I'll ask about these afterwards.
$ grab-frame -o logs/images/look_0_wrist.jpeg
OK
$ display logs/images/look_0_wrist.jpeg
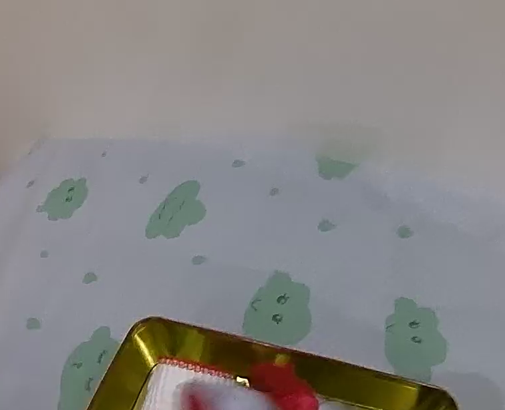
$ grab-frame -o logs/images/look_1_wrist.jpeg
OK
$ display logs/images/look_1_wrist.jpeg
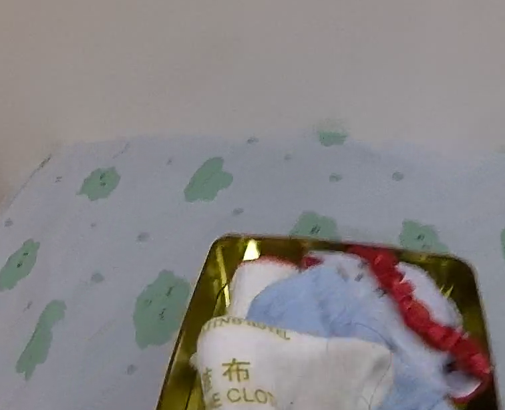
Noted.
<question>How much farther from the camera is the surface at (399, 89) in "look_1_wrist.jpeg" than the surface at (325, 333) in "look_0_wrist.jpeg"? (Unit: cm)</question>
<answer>15.6</answer>
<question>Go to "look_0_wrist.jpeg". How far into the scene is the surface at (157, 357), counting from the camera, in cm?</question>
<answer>21.5</answer>
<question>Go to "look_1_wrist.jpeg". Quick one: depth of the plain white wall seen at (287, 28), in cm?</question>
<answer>38.9</answer>
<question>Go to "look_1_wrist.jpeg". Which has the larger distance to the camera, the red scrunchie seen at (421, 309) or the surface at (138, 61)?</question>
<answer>surface at (138, 61)</answer>
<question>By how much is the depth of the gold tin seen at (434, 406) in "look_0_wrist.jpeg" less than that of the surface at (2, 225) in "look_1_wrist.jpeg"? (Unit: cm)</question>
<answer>24.0</answer>
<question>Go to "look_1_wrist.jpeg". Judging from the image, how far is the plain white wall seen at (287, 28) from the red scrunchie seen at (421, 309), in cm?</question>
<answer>30.2</answer>
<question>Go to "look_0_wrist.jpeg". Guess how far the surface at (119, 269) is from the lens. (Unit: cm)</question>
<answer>30.5</answer>
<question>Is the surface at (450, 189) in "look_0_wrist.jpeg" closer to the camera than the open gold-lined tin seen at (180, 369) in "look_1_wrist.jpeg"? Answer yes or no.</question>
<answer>No.</answer>
